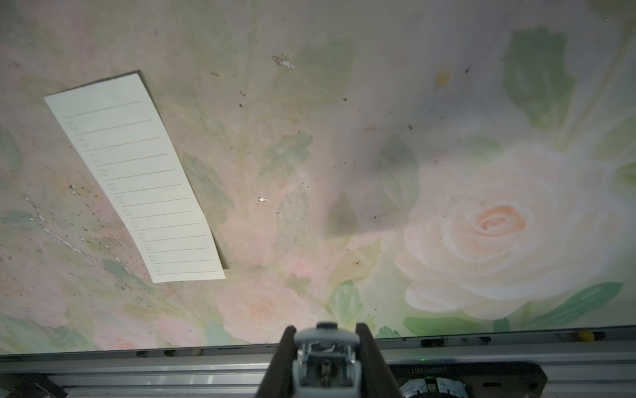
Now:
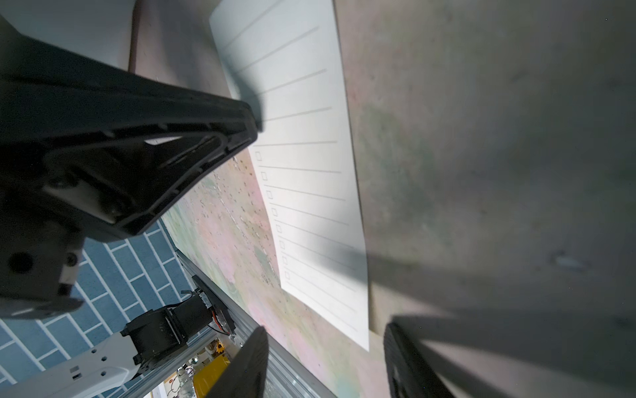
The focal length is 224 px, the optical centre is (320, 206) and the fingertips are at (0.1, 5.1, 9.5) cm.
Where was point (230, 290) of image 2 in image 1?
[57, 340]
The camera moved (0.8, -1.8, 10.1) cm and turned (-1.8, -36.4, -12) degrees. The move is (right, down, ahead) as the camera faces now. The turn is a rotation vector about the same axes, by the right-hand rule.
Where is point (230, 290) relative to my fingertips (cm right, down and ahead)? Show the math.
Match in image 1: (57, 340)
Lens distortion: small, but non-square pixels can throw off triangulation
Depth by eye ≈ 30.4 cm
Right of the camera ≈ -12.3 cm
Down from the camera ≈ 10.7 cm
From the fingertips = (right, down, depth) - fingertips = (-12.3, 10.7, 30.4) - (0.1, 5.1, 9.5) = (-12.4, 5.6, 20.9) cm
Between the fingers? no
